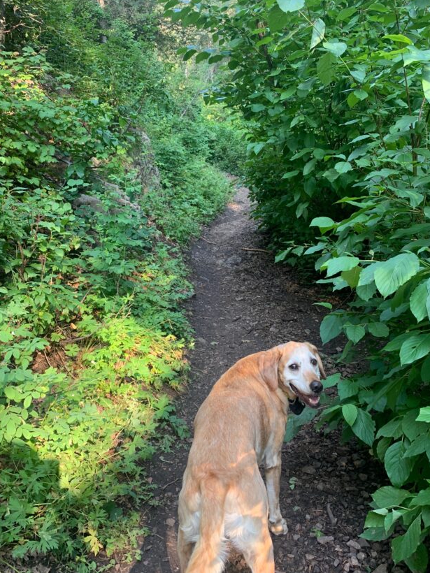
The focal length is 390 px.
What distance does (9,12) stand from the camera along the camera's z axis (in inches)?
288

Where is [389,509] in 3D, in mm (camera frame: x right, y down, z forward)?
(1038, 1324, 2375)

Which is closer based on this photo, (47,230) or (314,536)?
(314,536)

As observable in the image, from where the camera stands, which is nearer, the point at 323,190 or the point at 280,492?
the point at 280,492

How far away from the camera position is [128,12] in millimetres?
16629

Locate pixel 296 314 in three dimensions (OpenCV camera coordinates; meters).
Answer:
(1.29, 0.44, 6.23)

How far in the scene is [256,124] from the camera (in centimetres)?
854

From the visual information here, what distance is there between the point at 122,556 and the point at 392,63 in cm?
398

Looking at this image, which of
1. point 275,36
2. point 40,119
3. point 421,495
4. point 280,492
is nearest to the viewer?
point 421,495

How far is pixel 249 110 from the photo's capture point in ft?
17.4

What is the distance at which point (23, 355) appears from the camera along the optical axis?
310 cm

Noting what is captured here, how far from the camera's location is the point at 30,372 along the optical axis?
2986 millimetres

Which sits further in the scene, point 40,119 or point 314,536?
point 40,119

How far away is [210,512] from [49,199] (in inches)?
152

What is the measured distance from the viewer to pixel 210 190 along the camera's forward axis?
44.8 ft

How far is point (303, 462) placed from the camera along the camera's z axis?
12.4 feet

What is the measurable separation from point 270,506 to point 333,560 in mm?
559

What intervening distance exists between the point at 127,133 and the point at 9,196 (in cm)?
505

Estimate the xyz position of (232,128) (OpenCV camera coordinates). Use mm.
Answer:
(1018, -9170, 22497)

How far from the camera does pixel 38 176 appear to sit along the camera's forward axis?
5.39 meters

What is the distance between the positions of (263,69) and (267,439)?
436cm

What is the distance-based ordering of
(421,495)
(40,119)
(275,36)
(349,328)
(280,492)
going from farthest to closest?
(40,119)
(275,36)
(280,492)
(349,328)
(421,495)

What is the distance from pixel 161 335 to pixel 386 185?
3.22 m
